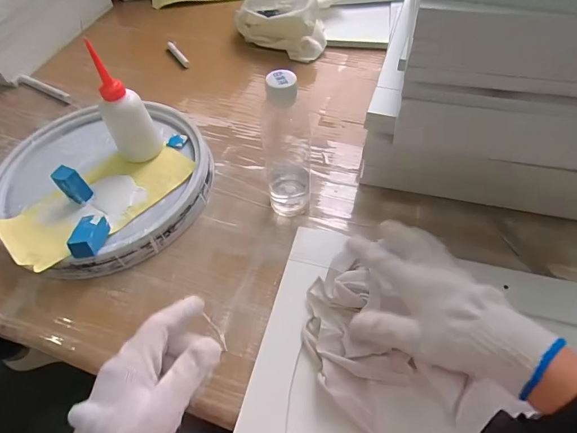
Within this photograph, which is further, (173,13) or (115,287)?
(173,13)

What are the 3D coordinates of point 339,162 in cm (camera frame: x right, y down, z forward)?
(7.7, -8.1, 54.4)

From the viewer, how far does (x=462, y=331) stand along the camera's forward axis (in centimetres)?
26.6

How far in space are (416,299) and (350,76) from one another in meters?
0.480

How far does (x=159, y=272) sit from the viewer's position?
0.448 m

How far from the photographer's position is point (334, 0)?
0.738 metres

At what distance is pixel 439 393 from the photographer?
0.346m

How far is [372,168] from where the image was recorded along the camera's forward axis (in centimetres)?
47.8

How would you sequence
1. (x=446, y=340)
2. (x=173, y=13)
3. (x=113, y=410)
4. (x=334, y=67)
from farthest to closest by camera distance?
(x=173, y=13) > (x=334, y=67) > (x=446, y=340) > (x=113, y=410)

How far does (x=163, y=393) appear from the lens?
0.261 m

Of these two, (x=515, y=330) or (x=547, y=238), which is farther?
(x=547, y=238)

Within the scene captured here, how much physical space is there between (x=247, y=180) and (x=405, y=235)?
253 mm

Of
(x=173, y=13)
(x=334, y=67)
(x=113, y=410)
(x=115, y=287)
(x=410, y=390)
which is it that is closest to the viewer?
(x=113, y=410)

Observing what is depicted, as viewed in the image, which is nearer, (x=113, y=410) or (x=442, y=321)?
(x=113, y=410)

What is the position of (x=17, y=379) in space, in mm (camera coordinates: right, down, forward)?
(-770, 462, 1027)

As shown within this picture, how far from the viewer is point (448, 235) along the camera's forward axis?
0.461 m

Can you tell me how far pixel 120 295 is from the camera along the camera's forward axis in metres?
0.426

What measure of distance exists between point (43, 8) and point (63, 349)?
0.688 meters

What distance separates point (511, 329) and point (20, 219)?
0.548m

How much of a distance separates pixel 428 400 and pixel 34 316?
0.444 metres

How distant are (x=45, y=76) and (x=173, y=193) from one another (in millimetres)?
429

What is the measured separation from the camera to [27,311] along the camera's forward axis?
1.401 ft

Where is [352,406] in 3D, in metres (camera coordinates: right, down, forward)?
(0.061, 0.180, 0.343)
